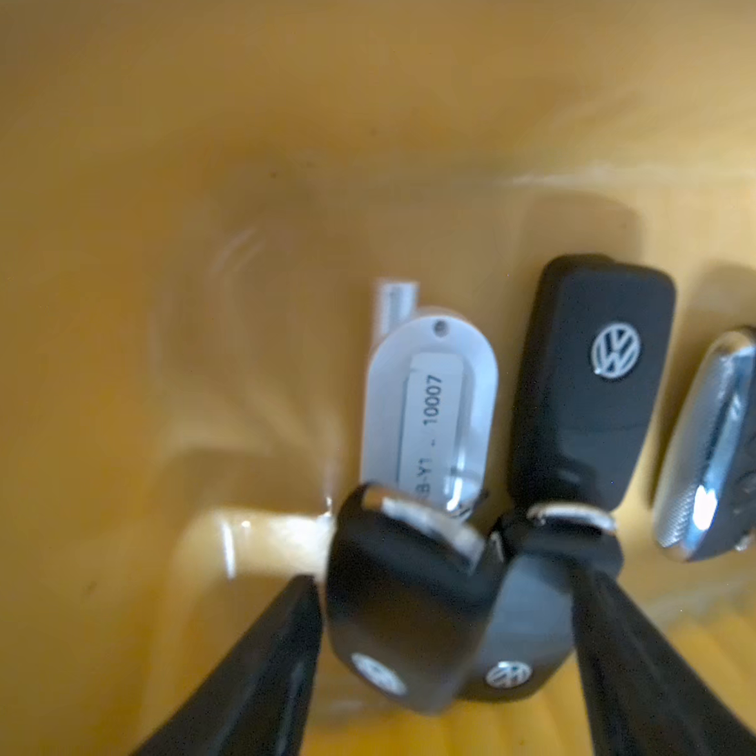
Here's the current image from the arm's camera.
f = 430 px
how far ahead along the gripper direction is the black car key seen at (604, 306) -> 0.8in
Ignoring left-right and up-down, how far ahead of the fingers along the gripper's axis is the white tag seen at (437, 373)? -> 0.5in
Would you say the black car key seen at (604, 306) is left or right of the gripper? -> right
Before grasping, in my camera's picture, do I need to go up or down to point straight at the black car key seen at (604, 306)? -> up
Point the gripper at the white tag seen at (437, 373): going by the camera picture, up or down? -> up
